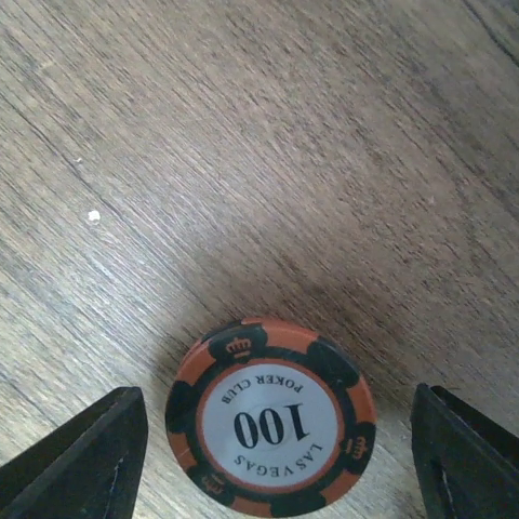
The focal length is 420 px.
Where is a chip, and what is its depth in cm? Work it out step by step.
Position in the image: (271, 416)
Edge pixels: (173, 384), (370, 455)
Size in the image = sqrt((370 - 173)^2 + (455 - 384)^2) = 209 px
Physical size ≈ 4.4 cm
Distance from the camera = focal length * physical size / size in the image = 420 * 4.4 / 209 = 8.8 cm
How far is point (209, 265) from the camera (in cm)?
9.9
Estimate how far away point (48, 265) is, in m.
0.102
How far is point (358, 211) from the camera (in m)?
0.095
